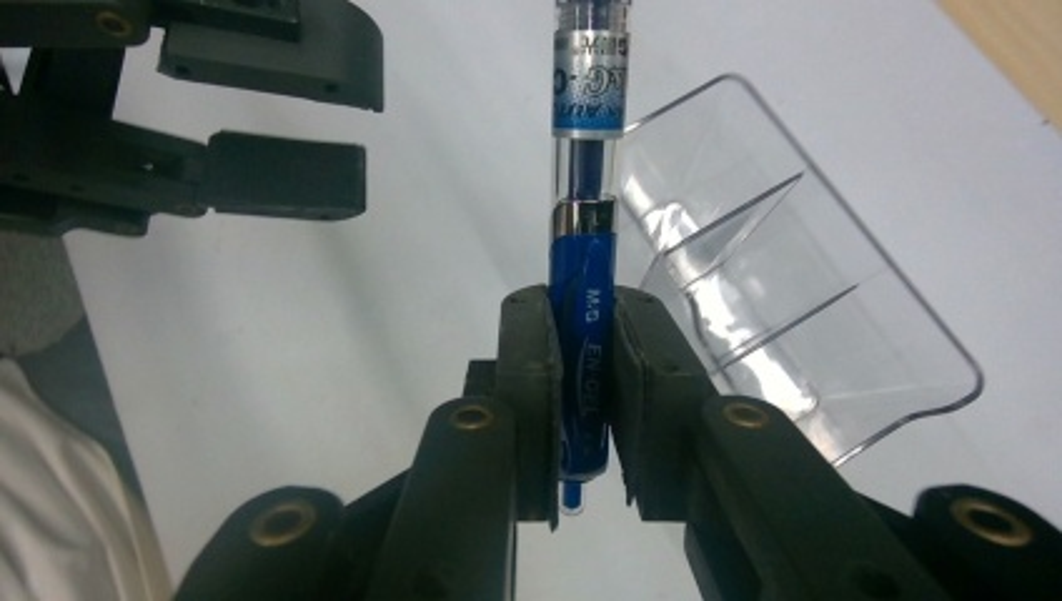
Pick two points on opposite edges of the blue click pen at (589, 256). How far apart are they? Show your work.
True size ≈ 1.0 cm
Edges: (552, 255), (612, 257)
Size in the image = √((612 − 552)² + (257 − 255)²) = 60 px
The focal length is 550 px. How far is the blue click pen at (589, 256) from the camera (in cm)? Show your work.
Depth = focal length × true size ÷ size in the image = 550 × 1.0 ÷ 60 = 9.2 cm
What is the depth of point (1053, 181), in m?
0.270
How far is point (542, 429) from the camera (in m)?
0.078
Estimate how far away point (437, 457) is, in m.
0.065
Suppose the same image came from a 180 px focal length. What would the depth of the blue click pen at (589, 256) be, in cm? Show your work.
Depth = focal length × true size ÷ size in the image = 180 × 1.0 ÷ 60 = 3.0 cm
